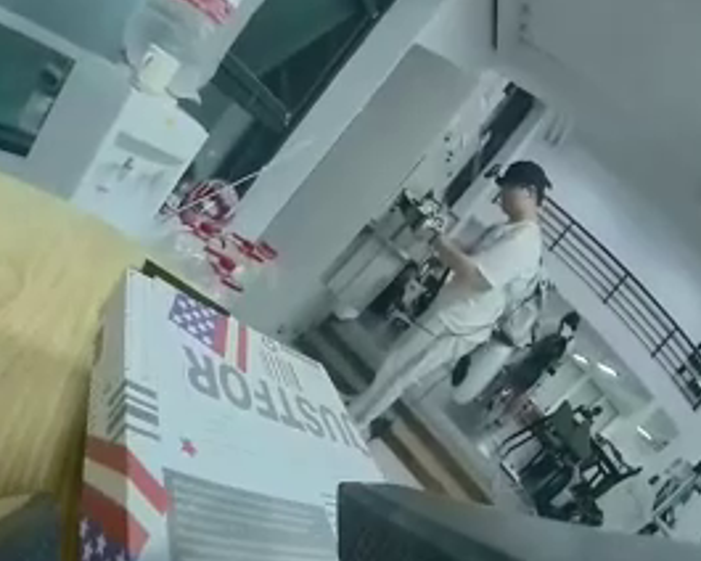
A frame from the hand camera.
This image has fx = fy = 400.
closer one (pixel (x=56, y=168), pixel (x=495, y=321)):
pixel (x=56, y=168)
pixel (x=284, y=35) distance to camera:
194 centimeters
real distance pixel (x=353, y=226) to pixel (x=390, y=3):
126 centimeters
